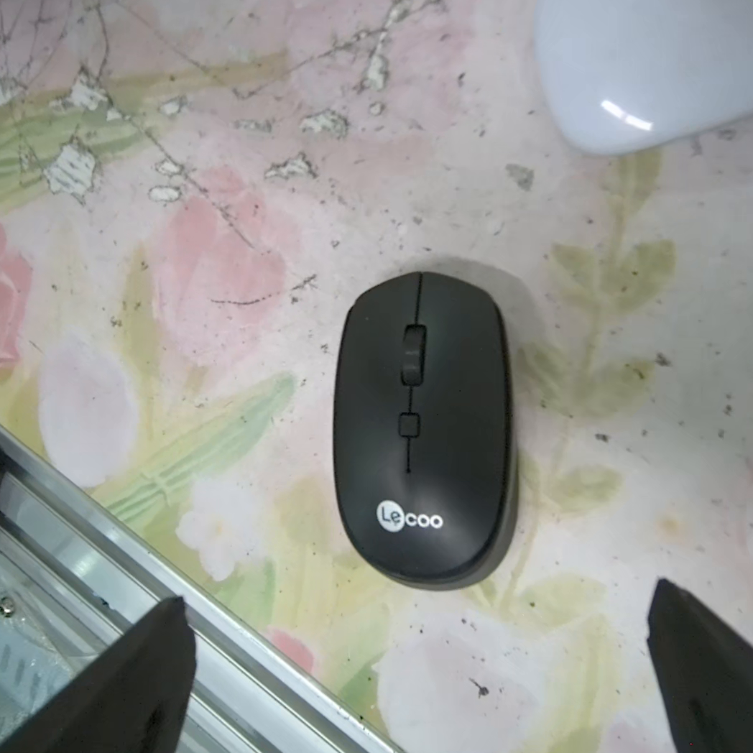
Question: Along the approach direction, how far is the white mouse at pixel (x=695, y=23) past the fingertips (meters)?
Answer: approximately 0.069 meters

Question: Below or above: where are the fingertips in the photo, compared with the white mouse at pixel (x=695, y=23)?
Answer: below

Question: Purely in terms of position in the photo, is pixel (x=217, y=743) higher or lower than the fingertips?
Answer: lower

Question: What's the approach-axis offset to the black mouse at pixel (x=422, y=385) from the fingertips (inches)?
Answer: approximately 2.5 inches

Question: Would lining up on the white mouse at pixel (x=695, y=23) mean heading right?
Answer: yes

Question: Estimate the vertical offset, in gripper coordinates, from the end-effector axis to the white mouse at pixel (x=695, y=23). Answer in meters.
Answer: up by 0.100 meters

